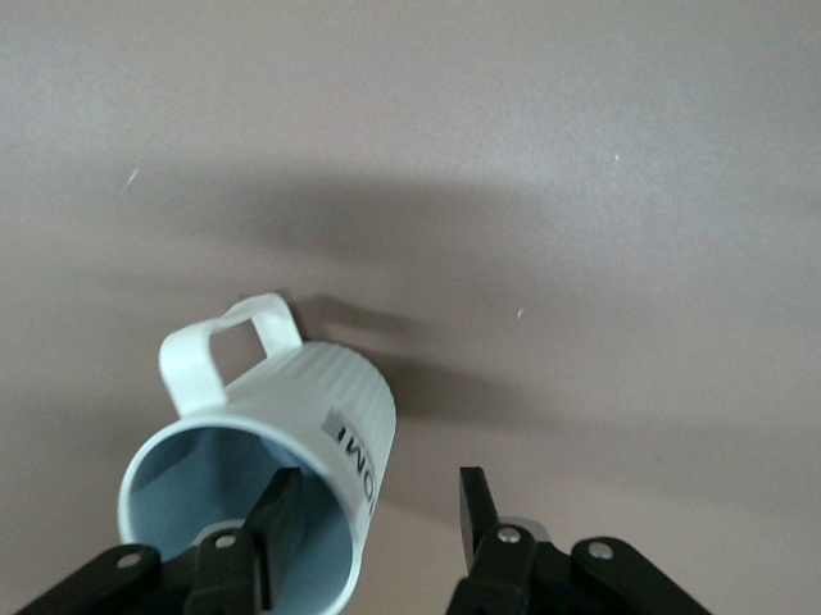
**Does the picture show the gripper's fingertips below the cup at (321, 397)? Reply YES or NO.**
YES.

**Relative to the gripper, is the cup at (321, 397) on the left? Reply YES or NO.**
YES.

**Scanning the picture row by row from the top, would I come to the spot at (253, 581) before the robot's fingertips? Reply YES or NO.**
NO.

